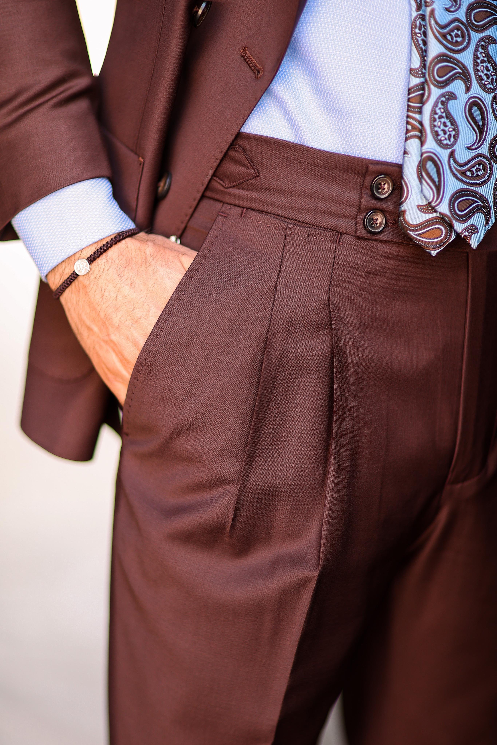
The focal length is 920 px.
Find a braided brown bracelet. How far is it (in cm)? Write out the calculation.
Pixel: (91, 258)
Endpoints: (53, 293), (138, 228)
Span in the image = √((138 - 53)² + (293 - 228)²) = 107 px
Real span ≈ 7.0 cm
Distance from the camera = focal length × real span / span in the image = 920 × 7.0 / 107 = 60.2 cm
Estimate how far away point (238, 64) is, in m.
0.602
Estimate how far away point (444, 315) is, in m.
0.636
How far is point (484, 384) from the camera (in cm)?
66.7
